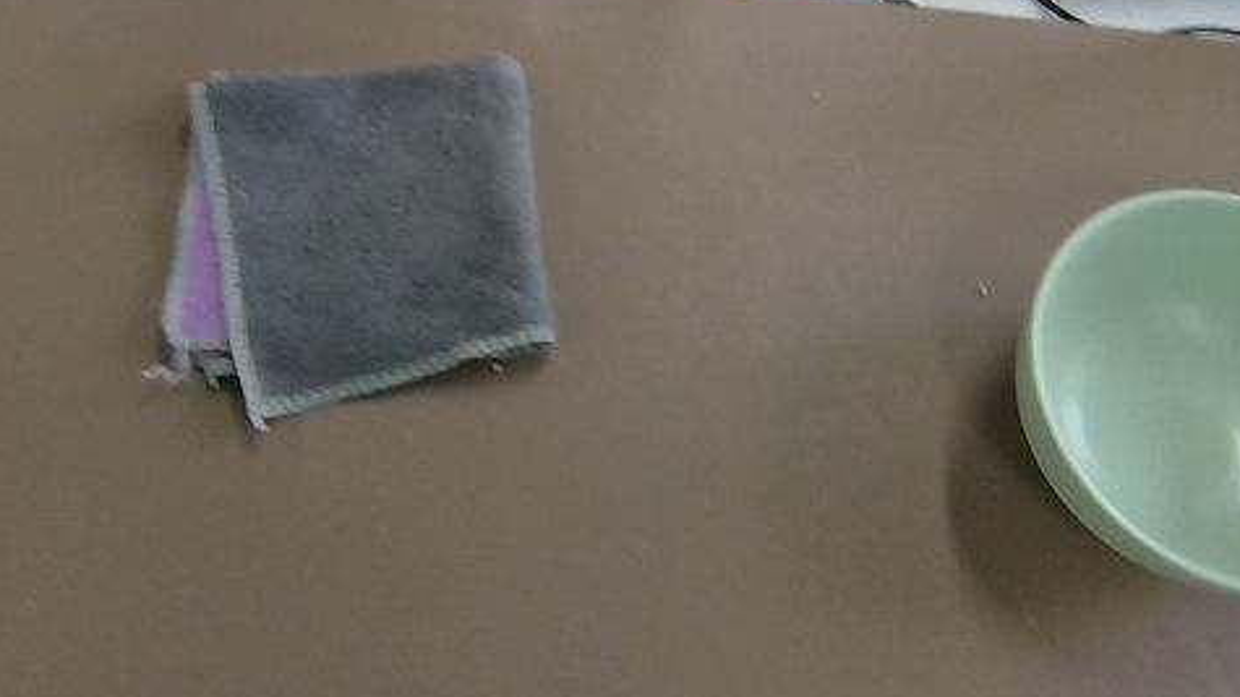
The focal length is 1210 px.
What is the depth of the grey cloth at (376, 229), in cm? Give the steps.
Actual size ~ 11.0 cm
Endpoints: (221, 254), (533, 205)
Size in the image = sqrt((533 - 221)**2 + (254 - 205)**2) = 316 px
Distance from the camera = focal length * actual size / size in the image = 1210 * 11.0 / 316 = 42.1 cm
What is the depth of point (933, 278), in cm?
44.7
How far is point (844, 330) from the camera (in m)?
0.43
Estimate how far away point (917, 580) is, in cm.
39.5
